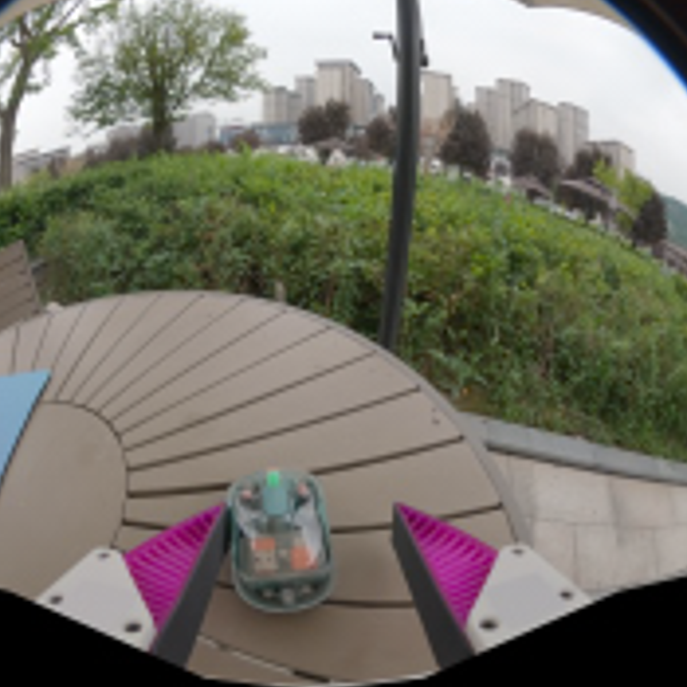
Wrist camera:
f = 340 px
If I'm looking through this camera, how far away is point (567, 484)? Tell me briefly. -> About 115.7 cm.
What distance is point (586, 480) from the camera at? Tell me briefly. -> 116.9 cm from the camera.
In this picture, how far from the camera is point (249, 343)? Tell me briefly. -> Its depth is about 37.8 cm.
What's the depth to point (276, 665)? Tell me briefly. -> Depth: 11.3 cm.
